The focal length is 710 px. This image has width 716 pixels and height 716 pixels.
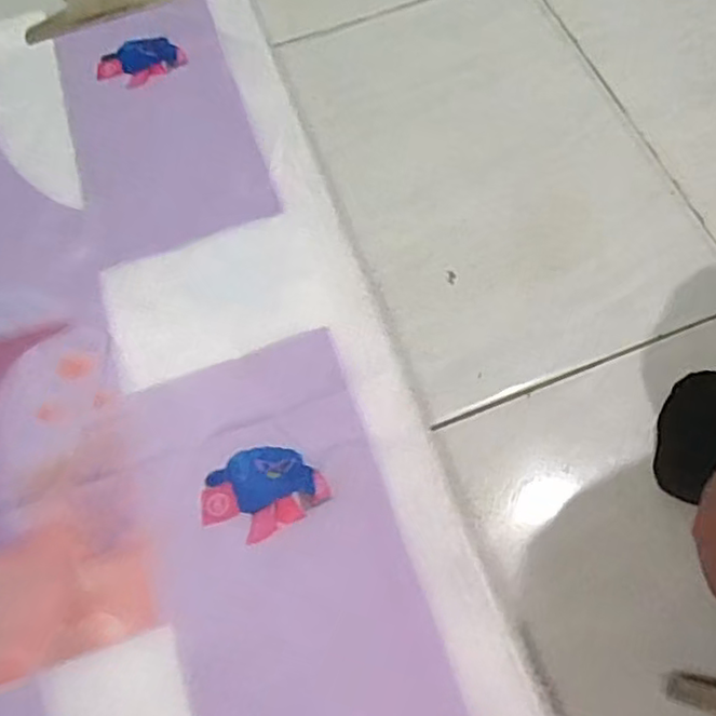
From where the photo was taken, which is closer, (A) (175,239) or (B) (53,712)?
(B) (53,712)

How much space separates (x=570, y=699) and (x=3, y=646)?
0.332 m

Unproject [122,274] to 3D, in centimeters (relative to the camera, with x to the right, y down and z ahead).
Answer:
(-17.7, -6.4, 55.3)

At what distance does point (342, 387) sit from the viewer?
48.4 cm

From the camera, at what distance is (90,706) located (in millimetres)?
429

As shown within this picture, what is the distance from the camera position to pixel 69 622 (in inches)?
17.64

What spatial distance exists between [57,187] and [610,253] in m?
0.445

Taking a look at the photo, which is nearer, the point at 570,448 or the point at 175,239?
the point at 570,448

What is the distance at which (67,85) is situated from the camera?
63.7 centimetres

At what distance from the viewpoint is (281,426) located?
1.577 ft

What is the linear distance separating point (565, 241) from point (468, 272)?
0.266 ft

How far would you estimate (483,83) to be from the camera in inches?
23.94

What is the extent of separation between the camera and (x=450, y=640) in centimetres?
41.4

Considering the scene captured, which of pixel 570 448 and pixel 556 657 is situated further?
pixel 570 448

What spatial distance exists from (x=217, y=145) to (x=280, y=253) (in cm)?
12.3

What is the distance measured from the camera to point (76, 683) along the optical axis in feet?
1.424

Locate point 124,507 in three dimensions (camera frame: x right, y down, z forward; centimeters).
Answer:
(-14.8, 9.4, 47.3)

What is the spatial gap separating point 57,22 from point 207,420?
0.433 metres

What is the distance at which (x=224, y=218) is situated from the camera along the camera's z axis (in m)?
0.563

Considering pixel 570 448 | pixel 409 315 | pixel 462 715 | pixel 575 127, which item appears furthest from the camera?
pixel 575 127

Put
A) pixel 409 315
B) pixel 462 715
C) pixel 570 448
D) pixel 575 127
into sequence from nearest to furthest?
pixel 462 715
pixel 570 448
pixel 409 315
pixel 575 127

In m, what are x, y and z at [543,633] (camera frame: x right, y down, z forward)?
(0.112, 0.165, 0.429)

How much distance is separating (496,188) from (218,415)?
0.275 m
